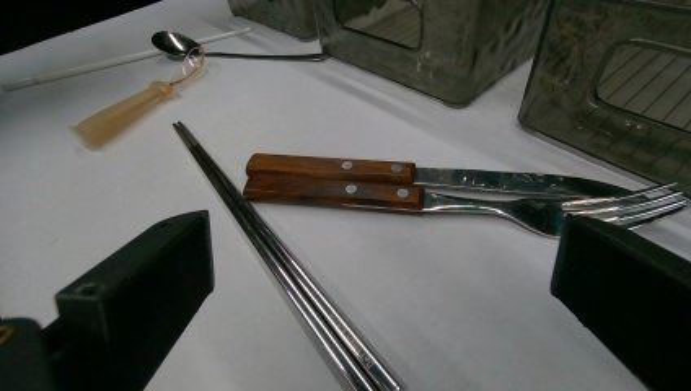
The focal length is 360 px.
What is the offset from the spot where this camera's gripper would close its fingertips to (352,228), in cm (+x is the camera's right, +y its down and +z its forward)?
(-0.5, 1.0, 6.6)

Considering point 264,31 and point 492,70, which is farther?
point 264,31

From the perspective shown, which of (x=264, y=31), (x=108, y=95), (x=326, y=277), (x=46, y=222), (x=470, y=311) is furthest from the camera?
(x=264, y=31)

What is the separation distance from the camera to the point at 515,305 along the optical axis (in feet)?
0.46

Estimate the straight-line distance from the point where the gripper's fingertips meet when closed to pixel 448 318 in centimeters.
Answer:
6.0

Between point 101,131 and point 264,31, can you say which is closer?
point 101,131

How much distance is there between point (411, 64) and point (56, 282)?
0.794 ft

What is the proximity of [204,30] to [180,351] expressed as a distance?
365mm

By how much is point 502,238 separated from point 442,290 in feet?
0.13

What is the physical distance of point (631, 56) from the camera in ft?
0.54

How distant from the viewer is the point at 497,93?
0.776 feet

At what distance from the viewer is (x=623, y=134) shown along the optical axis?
169 mm

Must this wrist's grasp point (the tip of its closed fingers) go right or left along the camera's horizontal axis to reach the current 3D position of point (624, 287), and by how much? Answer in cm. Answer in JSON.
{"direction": "right", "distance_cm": 4.7}

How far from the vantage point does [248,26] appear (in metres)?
0.38

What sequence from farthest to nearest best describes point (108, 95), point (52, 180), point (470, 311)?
point (108, 95)
point (52, 180)
point (470, 311)

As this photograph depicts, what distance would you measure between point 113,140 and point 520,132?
11.21 inches

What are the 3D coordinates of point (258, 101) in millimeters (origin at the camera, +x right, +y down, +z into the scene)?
(-67, -72, 273)

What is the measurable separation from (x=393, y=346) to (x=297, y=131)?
15.4 centimetres

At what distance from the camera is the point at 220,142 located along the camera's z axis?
0.801 ft

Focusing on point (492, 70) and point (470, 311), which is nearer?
point (470, 311)

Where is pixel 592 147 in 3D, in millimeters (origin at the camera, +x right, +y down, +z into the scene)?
(129, -25, 184)

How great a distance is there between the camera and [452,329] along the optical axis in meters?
0.14

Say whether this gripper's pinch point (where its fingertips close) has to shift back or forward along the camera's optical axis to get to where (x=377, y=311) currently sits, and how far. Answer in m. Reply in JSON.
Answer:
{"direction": "forward", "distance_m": 0.034}

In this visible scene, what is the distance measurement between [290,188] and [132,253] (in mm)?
124

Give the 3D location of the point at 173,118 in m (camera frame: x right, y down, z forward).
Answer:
(-0.134, -0.060, 0.275)

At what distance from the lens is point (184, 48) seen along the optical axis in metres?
0.34

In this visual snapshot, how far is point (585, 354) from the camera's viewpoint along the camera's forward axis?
4.90 inches
